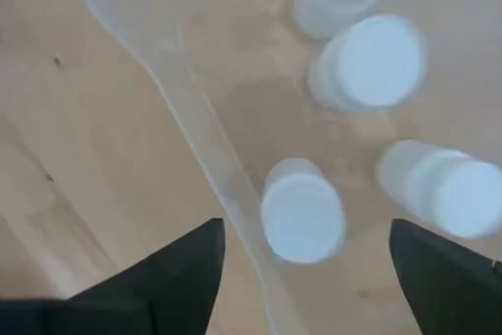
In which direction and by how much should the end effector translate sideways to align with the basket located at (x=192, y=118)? 6.4 centimetres to the left
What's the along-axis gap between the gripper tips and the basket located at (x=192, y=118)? 11.2 centimetres
